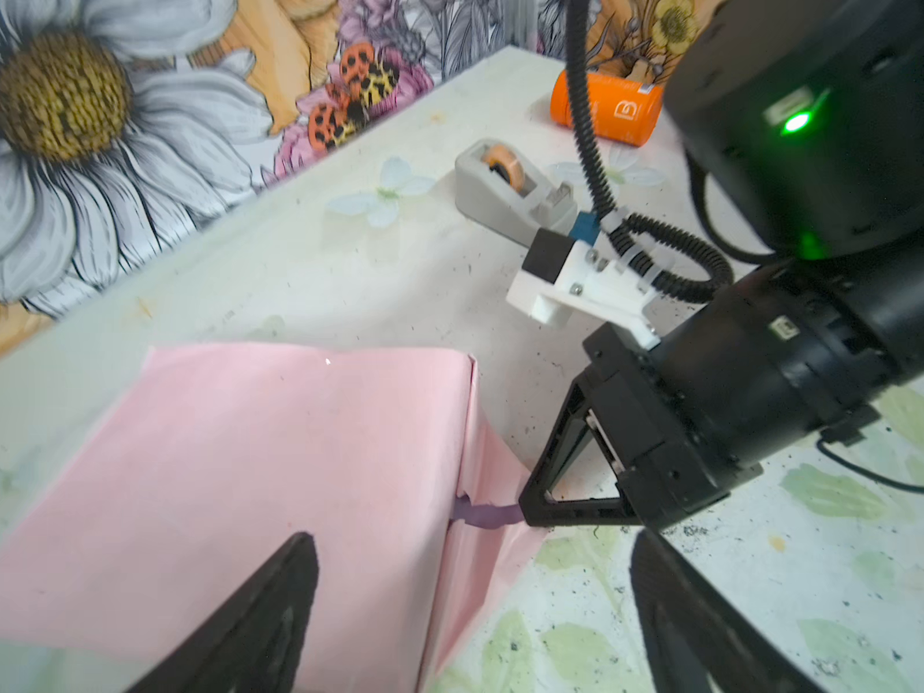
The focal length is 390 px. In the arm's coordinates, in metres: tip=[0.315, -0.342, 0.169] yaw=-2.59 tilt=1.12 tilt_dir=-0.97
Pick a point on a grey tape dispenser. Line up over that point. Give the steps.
Grey tape dispenser: pixel (506, 186)
Going straight down, the gripper lands at: (501, 611)
Gap right in the picture: about 0.021 m
Gap up in the picture: about 0.294 m
Picture right, in the arm's axes = (cos(yaw), sin(yaw)) = (cos(-2.59), sin(-2.59)) = (-0.852, -0.524)
Picture up, in the arm's axes = (-sin(yaw), cos(yaw)) = (0.524, -0.852)
Move = gap right * picture right + gap up * picture up = 0.021 * (-0.852, -0.524) + 0.294 * (0.524, -0.852) = (0.136, -0.261) m
New position = tip + move = (0.315, -0.342) + (0.136, -0.261) = (0.451, -0.603) m
Distance to move = sqrt(0.136^2 + (-0.261)^2) = 0.294 m
Lined up before moving (within 0.02 m)? 0.294 >= 0.02, so no
